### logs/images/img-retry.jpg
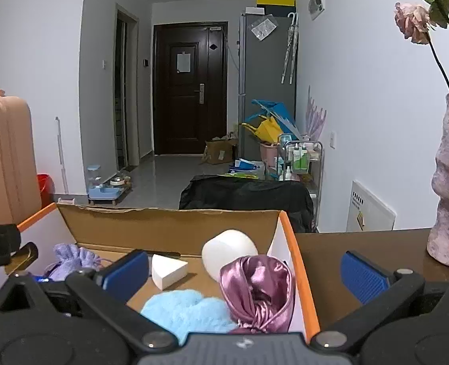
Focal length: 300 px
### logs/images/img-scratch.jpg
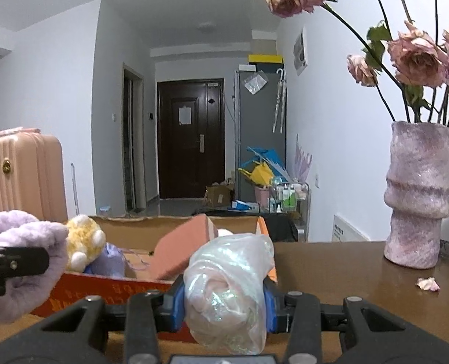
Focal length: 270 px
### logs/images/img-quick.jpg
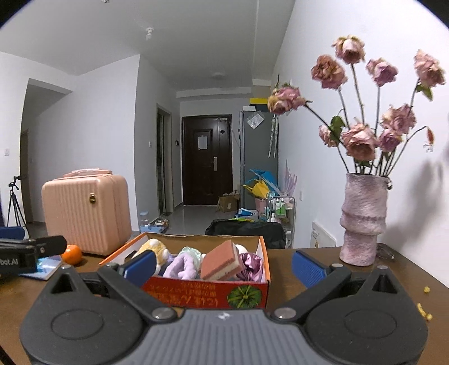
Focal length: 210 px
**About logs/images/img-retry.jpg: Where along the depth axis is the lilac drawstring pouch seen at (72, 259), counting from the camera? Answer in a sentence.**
It's 30.7 cm away.

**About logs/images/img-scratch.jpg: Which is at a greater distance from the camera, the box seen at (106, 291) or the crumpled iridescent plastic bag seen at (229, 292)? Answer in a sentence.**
The box lies farther out.

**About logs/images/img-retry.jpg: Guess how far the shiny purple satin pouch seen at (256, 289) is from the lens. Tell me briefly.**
About 23.3 cm from the camera.

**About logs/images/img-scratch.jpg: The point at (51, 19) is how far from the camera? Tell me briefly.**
238.2 cm or so.

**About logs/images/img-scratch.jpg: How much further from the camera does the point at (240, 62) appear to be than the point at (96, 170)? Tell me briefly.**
Around 181.1 cm deeper.

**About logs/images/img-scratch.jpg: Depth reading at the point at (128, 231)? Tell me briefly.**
Roughly 46.2 cm from the viewpoint.

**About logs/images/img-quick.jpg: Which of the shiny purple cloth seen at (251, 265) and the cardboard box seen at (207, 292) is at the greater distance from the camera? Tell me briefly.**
The shiny purple cloth, by depth.

